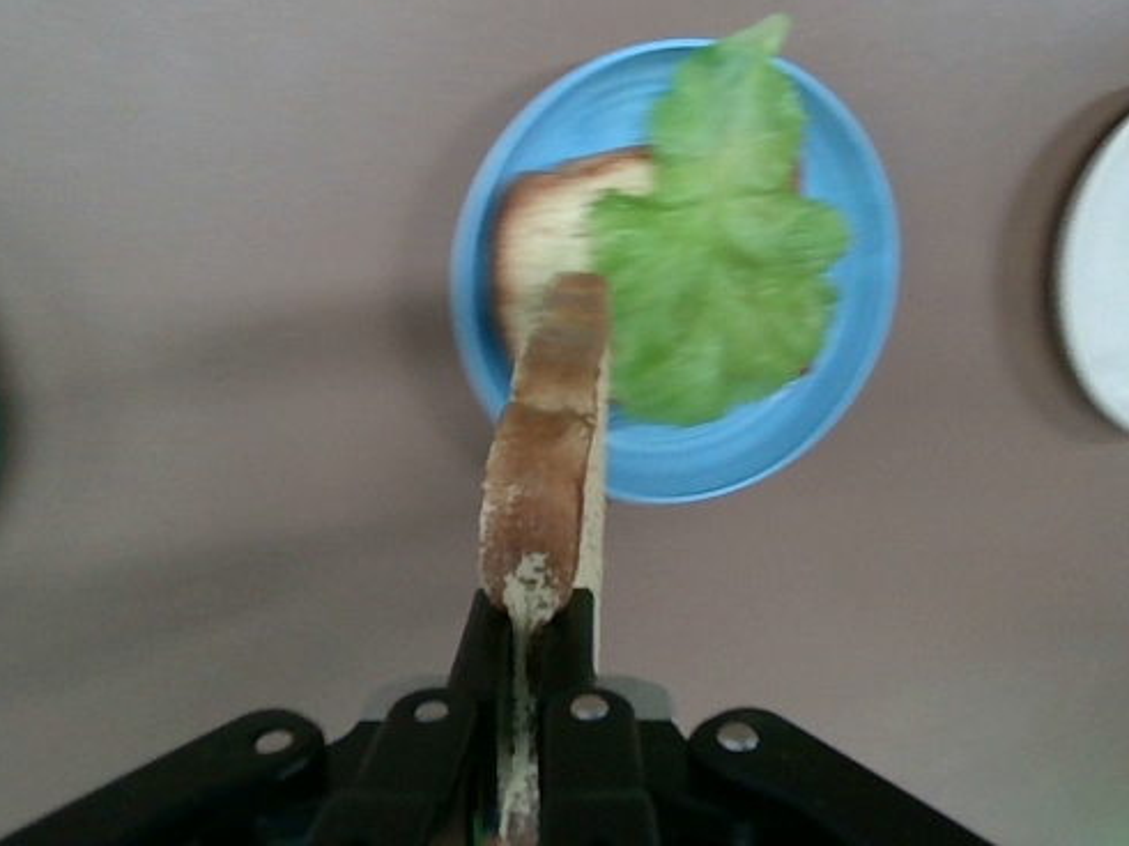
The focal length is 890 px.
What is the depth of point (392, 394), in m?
0.377
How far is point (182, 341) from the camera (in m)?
0.348
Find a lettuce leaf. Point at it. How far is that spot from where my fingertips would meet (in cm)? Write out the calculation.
Where the fingertips would meet: at (530, 640), depth ≈ 16.4 cm
Lettuce leaf: at (713, 260), depth ≈ 36.8 cm
Ahead = object depth - fingertip depth = 36.8 - 16.4 = 20.4 cm
Right of the fingertips ≈ 6.3 cm
Down from the fingertips ≈ -8.0 cm
Total distance = √(ahead² + right² + down²) = √(20.4² + 6.3² + (-8.0)²) = 22.8 cm
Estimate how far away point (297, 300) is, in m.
0.358
